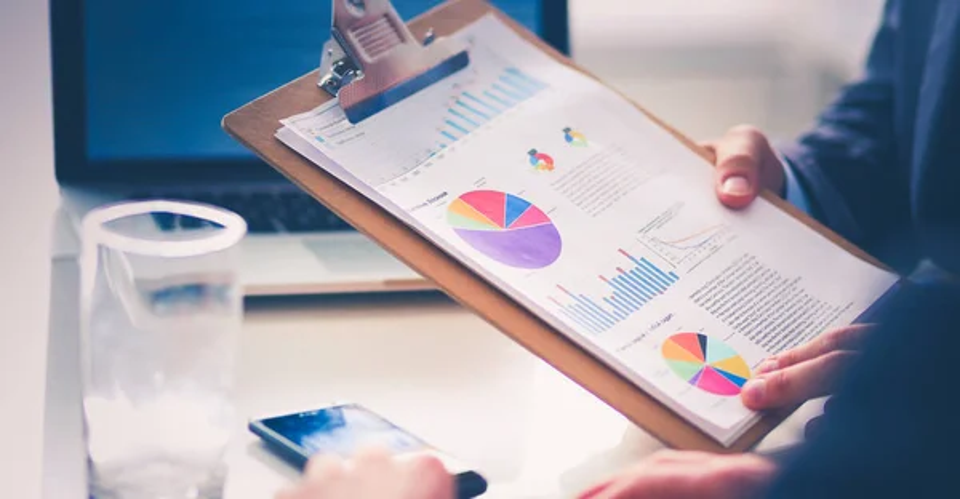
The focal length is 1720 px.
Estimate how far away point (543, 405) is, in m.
0.88
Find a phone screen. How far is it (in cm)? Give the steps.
Pixel: (343, 432)
Endpoints: (261, 423), (431, 450)
Size in the image = √((431 − 261)² + (450 − 423)²) = 172 px
Real size ≈ 8.2 cm
Distance from the camera = focal length × real size ÷ size in the image = 1720 × 8.2 ÷ 172 = 82.0 cm
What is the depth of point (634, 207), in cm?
86.3
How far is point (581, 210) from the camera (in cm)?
84.9
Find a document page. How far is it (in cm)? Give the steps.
Pixel: (596, 223)
Endpoints: (332, 103), (812, 338)
Size in the image = √((812 − 332)² + (338 − 103)²) = 534 px
Real size ≈ 26.2 cm
Distance from the camera = focal length × real size ÷ size in the image = 1720 × 26.2 ÷ 534 = 84.4 cm
